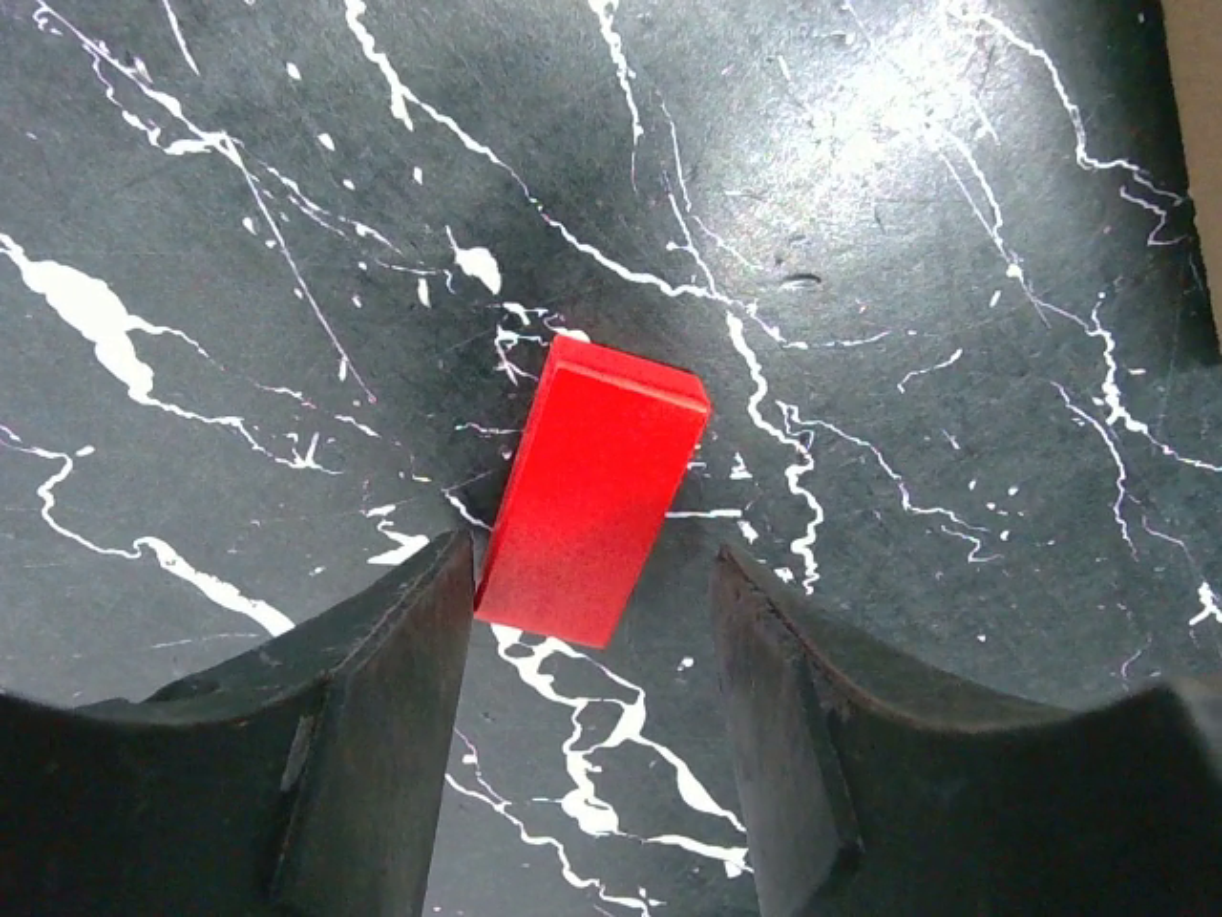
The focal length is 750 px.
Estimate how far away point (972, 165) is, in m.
0.125
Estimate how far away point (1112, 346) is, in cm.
14.2
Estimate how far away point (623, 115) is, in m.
0.119
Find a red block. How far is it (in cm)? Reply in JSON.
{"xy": [617, 421], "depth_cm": 12.9}
